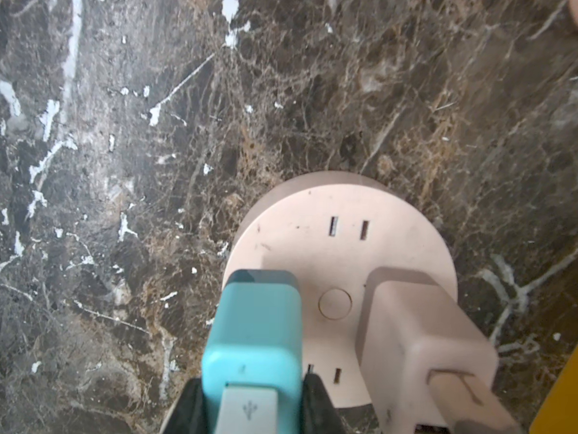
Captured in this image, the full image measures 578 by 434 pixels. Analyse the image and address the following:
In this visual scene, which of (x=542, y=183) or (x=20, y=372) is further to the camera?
(x=20, y=372)

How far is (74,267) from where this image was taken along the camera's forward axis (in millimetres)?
168

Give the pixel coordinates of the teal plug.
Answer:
[253, 323]

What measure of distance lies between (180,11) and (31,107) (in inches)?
3.35

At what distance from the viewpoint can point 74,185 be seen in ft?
0.510

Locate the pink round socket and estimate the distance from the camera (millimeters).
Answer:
(338, 242), 138 millimeters

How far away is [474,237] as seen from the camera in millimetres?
171

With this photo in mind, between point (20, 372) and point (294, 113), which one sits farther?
point (20, 372)

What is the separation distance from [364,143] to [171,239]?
105 millimetres

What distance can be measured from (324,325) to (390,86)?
0.103 m

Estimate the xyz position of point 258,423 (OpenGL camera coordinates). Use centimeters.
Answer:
(-0.7, -4.2, -7.3)

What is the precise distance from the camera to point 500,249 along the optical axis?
6.80 inches

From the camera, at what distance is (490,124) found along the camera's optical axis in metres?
0.156

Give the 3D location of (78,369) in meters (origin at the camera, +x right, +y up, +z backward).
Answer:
(-0.127, -0.086, -0.185)

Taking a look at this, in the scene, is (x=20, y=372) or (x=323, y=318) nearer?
(x=323, y=318)

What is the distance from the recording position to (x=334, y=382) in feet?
0.512

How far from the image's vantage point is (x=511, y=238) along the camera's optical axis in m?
0.171

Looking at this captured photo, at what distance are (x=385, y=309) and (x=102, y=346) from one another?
16.0 centimetres

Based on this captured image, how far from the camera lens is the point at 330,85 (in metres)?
0.148

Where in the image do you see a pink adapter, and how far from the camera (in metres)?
[418,357], 0.098 metres
